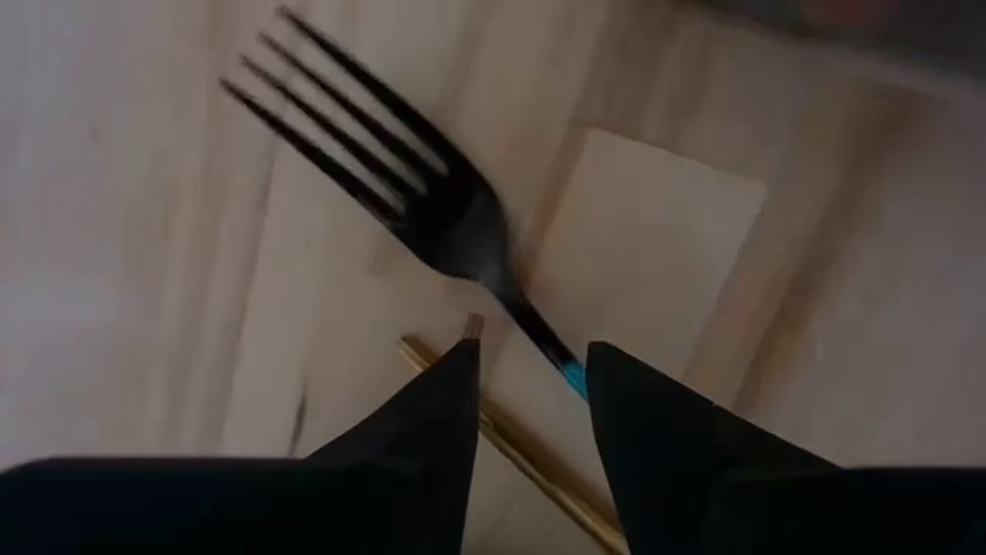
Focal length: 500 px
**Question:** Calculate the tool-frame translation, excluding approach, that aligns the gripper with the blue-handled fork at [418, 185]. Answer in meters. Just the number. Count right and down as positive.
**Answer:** (-0.029, -0.036)

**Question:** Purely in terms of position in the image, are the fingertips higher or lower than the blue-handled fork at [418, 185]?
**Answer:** lower

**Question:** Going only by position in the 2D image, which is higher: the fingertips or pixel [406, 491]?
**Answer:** the fingertips

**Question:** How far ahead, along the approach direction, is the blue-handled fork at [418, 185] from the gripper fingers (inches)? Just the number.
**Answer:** 1.0

